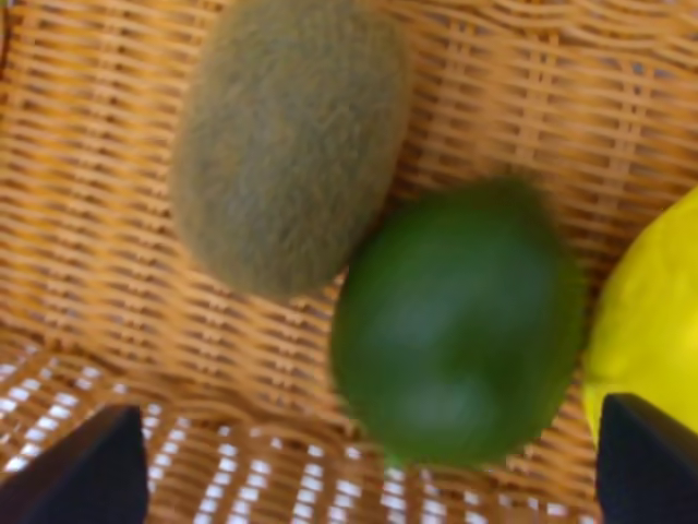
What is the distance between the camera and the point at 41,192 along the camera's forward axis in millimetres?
208

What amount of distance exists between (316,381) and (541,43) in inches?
4.73

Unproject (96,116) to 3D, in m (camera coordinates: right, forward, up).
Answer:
(-0.077, 0.202, 0.044)

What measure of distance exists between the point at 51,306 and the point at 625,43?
18.8 cm

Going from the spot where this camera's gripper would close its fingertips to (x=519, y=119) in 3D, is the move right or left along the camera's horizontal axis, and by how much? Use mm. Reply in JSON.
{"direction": "right", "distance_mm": 46}

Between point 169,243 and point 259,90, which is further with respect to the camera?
point 169,243

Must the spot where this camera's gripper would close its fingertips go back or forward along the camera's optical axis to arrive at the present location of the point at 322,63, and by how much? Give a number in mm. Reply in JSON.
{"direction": "forward", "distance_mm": 31}

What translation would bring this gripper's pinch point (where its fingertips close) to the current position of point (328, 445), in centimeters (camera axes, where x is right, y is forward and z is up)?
(-1.0, 8.7, -2.7)

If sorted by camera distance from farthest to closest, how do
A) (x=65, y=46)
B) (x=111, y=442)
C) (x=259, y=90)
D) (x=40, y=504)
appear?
(x=65, y=46) → (x=259, y=90) → (x=111, y=442) → (x=40, y=504)

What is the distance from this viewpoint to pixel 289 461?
20.2cm

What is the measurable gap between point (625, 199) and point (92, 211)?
0.524 feet

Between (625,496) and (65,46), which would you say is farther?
(65,46)

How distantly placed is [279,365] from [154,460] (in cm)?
4.5

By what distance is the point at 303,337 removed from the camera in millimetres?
208

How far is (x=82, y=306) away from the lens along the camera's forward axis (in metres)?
0.211

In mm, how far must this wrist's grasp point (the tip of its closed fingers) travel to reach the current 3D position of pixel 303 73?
79

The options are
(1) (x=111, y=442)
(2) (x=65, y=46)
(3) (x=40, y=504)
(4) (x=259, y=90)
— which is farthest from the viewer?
(2) (x=65, y=46)

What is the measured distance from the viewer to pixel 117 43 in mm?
198

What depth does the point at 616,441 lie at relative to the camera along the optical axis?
0.407 ft

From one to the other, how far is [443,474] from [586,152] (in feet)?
0.346

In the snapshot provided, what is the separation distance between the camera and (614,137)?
0.190 m

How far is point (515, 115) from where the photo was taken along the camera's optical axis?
7.52 inches

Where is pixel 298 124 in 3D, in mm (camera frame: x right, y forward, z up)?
(-12, 149, 31)

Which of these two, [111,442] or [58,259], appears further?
[58,259]

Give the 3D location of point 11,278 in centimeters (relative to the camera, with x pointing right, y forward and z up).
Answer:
(-10.7, 21.1, -0.5)

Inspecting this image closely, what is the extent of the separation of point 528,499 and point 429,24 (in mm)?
145

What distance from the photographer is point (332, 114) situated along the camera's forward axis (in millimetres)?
151
